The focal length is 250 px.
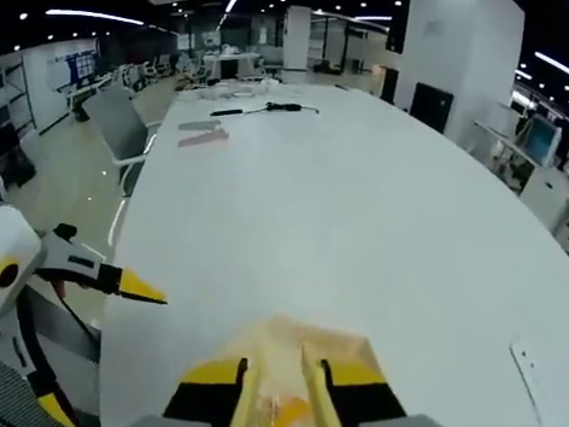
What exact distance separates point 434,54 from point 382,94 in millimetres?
1080

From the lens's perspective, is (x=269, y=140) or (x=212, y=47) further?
(x=212, y=47)

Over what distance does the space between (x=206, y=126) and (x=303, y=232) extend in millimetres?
566

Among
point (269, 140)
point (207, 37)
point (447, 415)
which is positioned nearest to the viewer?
point (447, 415)

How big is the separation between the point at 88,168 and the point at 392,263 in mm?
3205

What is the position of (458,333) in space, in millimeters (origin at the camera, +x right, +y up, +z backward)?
(251, -162, -269)

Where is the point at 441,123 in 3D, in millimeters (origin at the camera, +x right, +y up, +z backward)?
(1601, 988, -2144)

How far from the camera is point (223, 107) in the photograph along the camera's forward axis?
96.3 centimetres

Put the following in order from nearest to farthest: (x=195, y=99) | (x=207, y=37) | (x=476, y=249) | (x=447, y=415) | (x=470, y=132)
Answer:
(x=447, y=415) → (x=476, y=249) → (x=195, y=99) → (x=470, y=132) → (x=207, y=37)

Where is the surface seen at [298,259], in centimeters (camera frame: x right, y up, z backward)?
(2.0, -6.8, -36.4)

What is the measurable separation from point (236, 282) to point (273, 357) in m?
0.119

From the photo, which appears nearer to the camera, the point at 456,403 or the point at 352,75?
the point at 456,403

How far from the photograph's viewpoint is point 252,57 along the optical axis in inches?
175.35

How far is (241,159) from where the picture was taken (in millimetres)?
599

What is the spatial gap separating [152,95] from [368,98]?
4.624m

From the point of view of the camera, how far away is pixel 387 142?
775 millimetres

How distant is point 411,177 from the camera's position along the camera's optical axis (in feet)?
1.966

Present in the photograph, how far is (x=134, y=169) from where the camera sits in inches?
45.44

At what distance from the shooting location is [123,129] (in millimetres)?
1101

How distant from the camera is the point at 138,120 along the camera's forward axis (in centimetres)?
126.6

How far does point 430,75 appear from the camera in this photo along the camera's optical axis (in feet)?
7.016

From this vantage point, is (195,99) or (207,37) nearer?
(195,99)

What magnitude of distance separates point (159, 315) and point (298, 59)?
5916 mm
